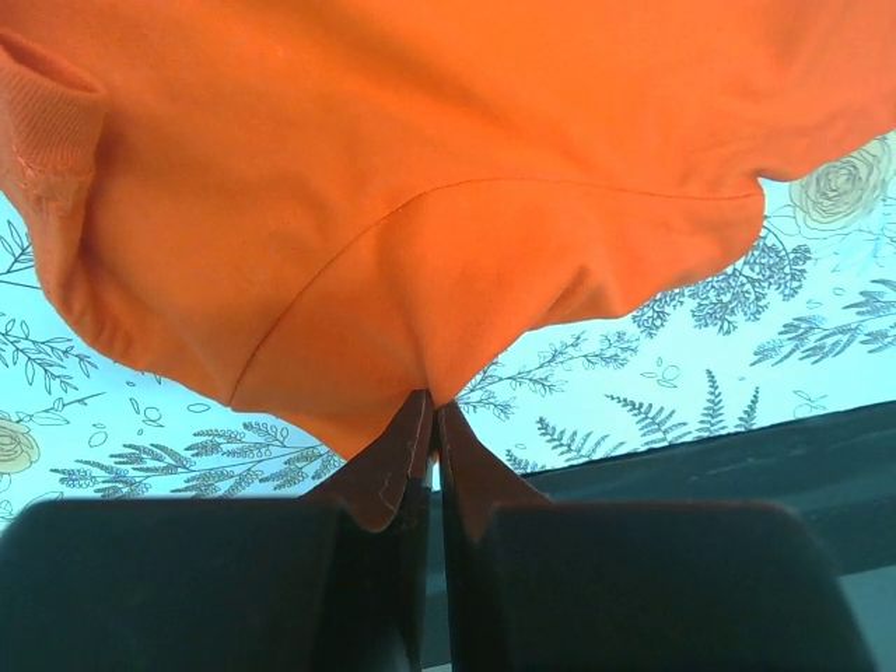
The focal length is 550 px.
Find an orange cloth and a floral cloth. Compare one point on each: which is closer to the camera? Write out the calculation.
Orange cloth: pixel (303, 209), depth ≈ 16.0 cm
Floral cloth: pixel (786, 336), depth ≈ 22.1 cm
Comparison: 16.0 < 22.1
Answer: orange cloth
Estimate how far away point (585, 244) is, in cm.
16.6
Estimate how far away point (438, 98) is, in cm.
15.3
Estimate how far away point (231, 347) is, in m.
0.17
